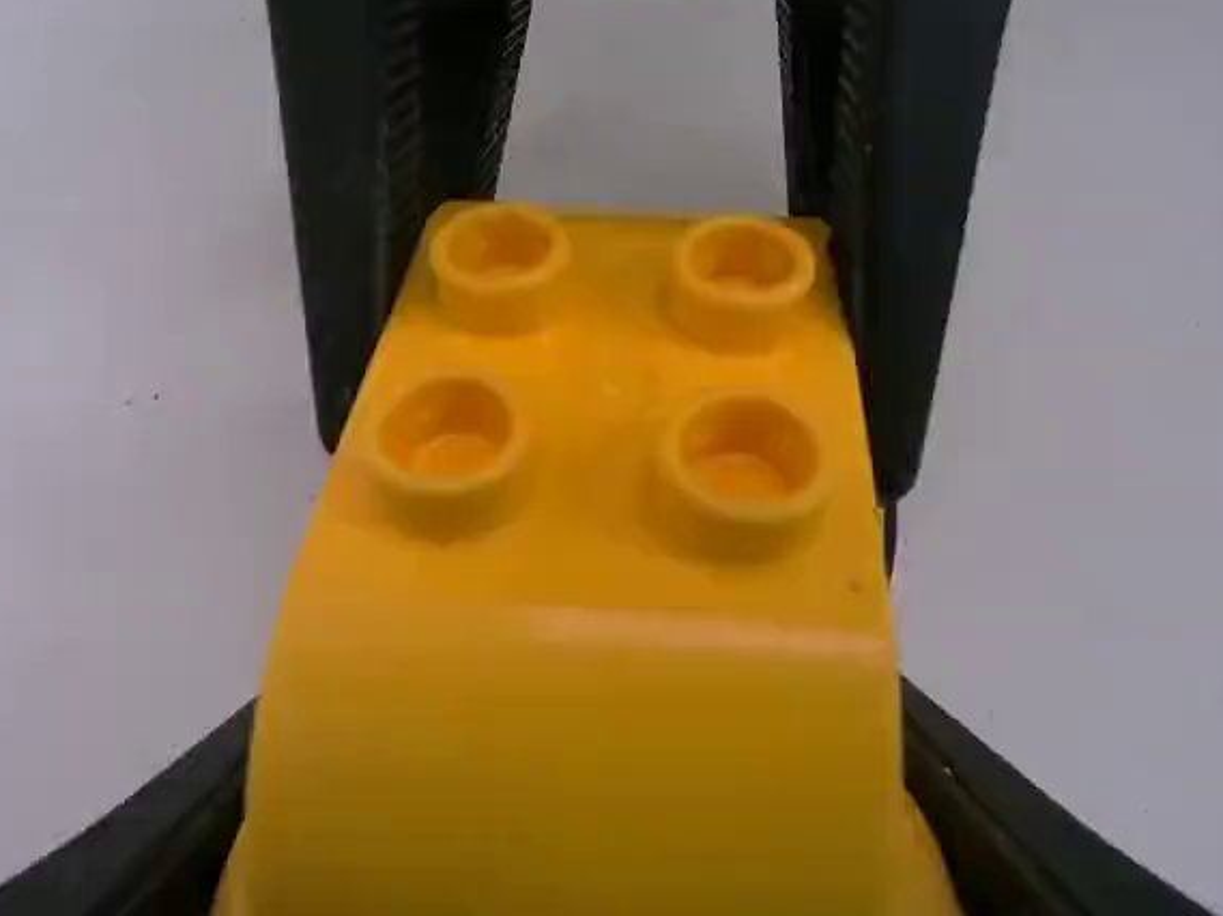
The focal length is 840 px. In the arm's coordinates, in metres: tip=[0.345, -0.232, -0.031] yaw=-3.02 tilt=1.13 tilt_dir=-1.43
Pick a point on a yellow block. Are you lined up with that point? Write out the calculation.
Yellow block: at (585, 678)
Where the gripper would land, going straight down: (585, 712)
Error right in the image ≈ 0.002 m
Error up in the image ≈ -0.014 m, ignoring height (the point only appears above the landing spot because of the viewpoint)
Image right, in the arm's axes = (cos(yaw), sin(yaw)) = (cos(-3.02), sin(-3.02)) = (-0.993, -0.121)
Image up, in the arm's axes = (-sin(yaw), cos(yaw)) = (0.121, -0.993)
Move = error right × image right + error up × image up = 0.002 × (-0.993, -0.121) + (-0.014) × (0.121, -0.993) = (-0.004, 0.014) m
New position = tip + move = (0.345, -0.232) + (-0.004, 0.014) = (0.341, -0.218) m
Distance to move = √((-0.004)² + 0.014²) = 0.015 m
Lined up (within 0.02 m)? 0.015 < 0.02, so yes
